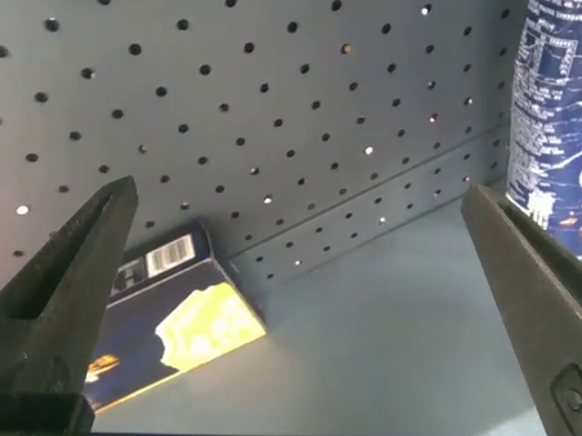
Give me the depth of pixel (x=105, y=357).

Approx. 26.5cm.

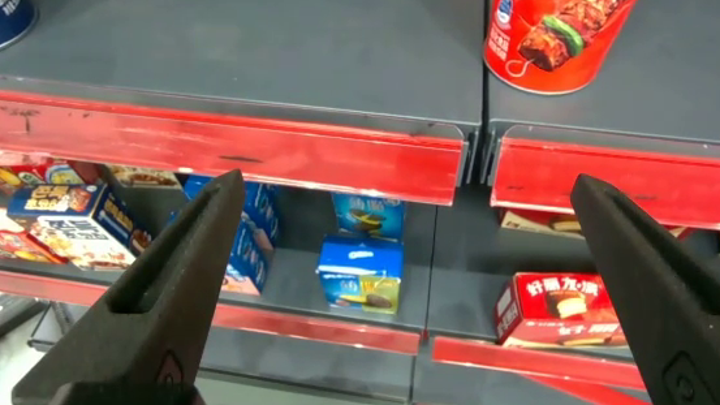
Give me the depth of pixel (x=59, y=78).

Approx. 26.2cm.

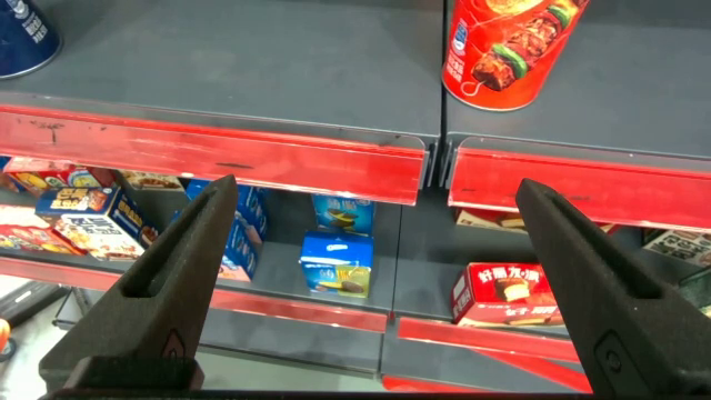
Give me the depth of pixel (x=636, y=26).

Approx. 27.6cm.

